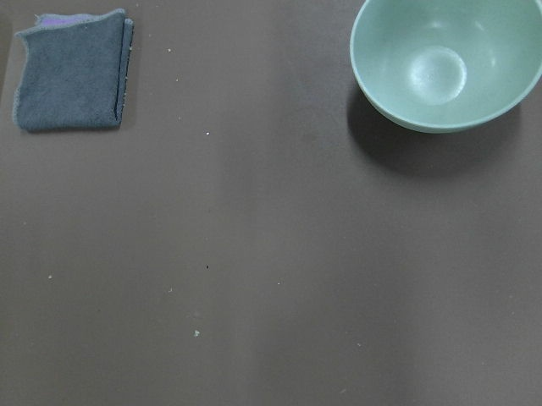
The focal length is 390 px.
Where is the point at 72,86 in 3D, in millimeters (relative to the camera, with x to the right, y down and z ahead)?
(-208, -120, 408)

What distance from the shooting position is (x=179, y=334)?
0.349 meters

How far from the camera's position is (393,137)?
335 millimetres

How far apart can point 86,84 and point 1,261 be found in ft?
0.672

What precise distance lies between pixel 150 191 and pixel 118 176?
40 millimetres

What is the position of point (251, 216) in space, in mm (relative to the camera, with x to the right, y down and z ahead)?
(-18, 14, 351)

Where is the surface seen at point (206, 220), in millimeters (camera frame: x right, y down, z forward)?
(-61, 17, 361)

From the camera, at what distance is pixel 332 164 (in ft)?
1.125

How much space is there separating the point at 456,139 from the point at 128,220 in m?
0.304

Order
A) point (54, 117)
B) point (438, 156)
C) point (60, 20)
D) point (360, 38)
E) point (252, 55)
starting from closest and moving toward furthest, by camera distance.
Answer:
1. point (360, 38)
2. point (438, 156)
3. point (252, 55)
4. point (54, 117)
5. point (60, 20)

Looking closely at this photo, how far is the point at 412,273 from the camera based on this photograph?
31.4 centimetres

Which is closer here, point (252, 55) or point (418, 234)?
point (418, 234)

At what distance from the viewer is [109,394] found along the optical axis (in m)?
0.355

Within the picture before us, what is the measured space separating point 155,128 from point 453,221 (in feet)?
0.938

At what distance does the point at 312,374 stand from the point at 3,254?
0.335 meters

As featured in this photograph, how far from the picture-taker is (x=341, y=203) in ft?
1.100

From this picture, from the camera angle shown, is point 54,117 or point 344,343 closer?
point 344,343

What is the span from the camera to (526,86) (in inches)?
10.39

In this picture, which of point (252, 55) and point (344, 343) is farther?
point (252, 55)

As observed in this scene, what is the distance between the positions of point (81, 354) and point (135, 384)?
0.062 m

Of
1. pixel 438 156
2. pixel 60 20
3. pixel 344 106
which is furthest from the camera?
pixel 60 20

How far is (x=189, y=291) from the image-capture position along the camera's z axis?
1.159ft

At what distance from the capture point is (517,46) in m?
0.288
